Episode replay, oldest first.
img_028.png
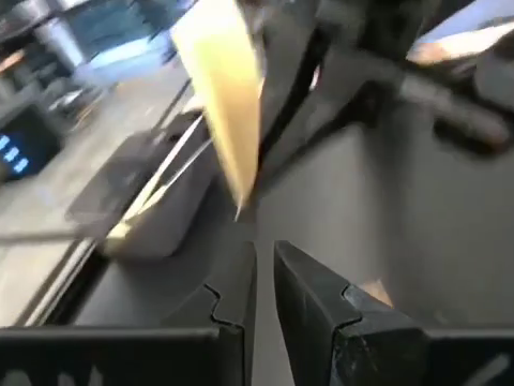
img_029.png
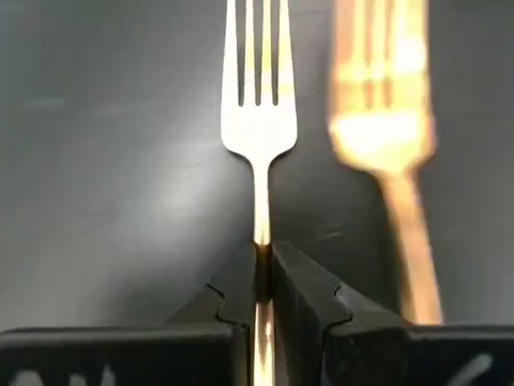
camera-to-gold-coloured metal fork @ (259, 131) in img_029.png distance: 0.117 metres.
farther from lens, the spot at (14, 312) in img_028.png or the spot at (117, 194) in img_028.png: The spot at (14, 312) in img_028.png.
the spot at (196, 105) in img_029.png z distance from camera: 0.119 metres.
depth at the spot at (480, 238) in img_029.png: 0.116 metres.
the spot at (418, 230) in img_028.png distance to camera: 0.345 metres.
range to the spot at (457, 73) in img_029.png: 0.121 metres.
